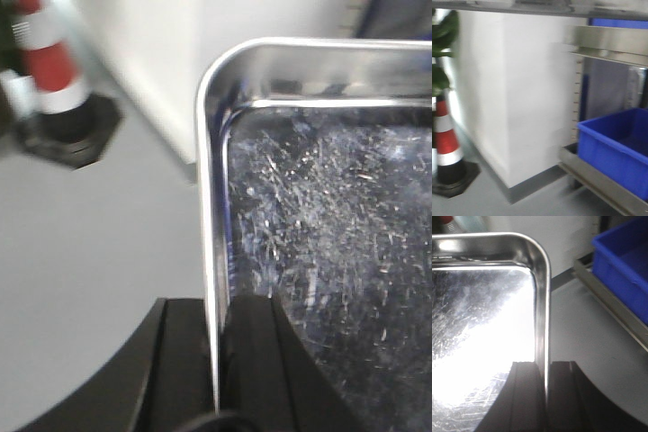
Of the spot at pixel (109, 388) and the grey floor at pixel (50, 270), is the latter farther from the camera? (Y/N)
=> Y
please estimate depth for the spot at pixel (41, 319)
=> 116.4 cm
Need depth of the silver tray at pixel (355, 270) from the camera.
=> 18.3 cm
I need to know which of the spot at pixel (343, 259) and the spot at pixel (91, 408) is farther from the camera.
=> the spot at pixel (343, 259)
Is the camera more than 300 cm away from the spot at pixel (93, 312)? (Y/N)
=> N
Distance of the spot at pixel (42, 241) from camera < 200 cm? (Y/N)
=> Y
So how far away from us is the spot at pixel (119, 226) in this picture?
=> 120.8 cm
